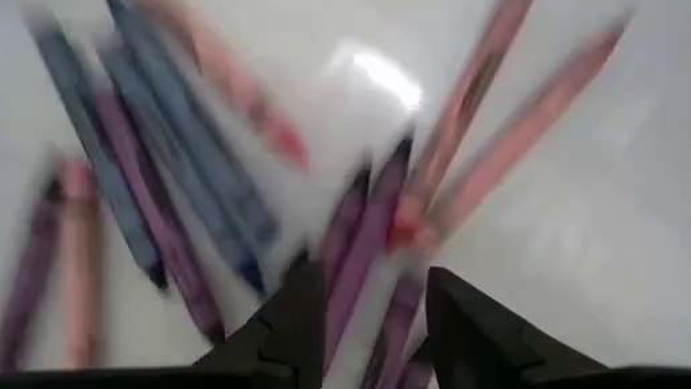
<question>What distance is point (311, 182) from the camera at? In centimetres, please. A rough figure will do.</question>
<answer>Roughly 14 centimetres.</answer>
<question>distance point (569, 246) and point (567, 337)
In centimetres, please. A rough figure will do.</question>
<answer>Roughly 3 centimetres.</answer>
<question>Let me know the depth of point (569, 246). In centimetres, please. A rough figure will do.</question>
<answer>Roughly 14 centimetres.</answer>
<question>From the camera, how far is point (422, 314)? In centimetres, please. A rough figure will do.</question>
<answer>Roughly 13 centimetres.</answer>
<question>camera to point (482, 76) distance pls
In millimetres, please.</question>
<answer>Roughly 139 millimetres.</answer>
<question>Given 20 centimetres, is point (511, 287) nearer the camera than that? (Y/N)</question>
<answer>Y.</answer>
